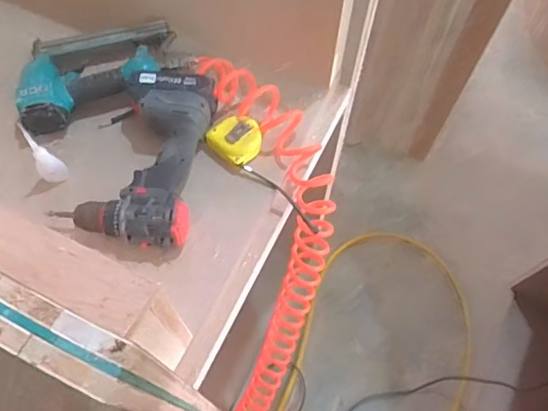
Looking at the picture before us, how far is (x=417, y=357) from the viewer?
57.13 inches

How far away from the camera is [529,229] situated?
1.541m

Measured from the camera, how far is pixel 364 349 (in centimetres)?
158.9

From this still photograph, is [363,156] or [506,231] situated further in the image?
[363,156]

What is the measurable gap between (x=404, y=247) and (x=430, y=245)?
195mm

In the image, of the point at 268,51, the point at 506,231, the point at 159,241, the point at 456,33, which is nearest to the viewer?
the point at 159,241

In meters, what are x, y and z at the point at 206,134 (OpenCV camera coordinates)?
(-0.094, -0.099, 0.680)

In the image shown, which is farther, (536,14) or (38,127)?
(536,14)

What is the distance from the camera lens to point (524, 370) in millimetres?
1506

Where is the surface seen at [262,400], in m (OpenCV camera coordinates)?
(-0.023, 0.401, 0.998)

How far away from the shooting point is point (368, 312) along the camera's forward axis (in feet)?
5.235

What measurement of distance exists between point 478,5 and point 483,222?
70.7 cm

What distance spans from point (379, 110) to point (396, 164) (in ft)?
0.736

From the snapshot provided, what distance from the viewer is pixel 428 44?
1451 mm

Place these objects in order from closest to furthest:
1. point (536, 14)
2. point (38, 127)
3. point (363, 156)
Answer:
point (38, 127), point (363, 156), point (536, 14)

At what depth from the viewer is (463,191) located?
5.546 feet

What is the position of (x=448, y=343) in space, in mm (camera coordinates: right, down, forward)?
(538, 423, 1490)

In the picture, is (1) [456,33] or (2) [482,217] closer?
(1) [456,33]

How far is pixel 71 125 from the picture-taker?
2.318 feet

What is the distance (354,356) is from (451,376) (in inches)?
12.02

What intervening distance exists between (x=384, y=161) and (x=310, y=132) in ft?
3.738

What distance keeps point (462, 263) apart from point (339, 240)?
0.460m

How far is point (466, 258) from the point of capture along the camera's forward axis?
1.668m
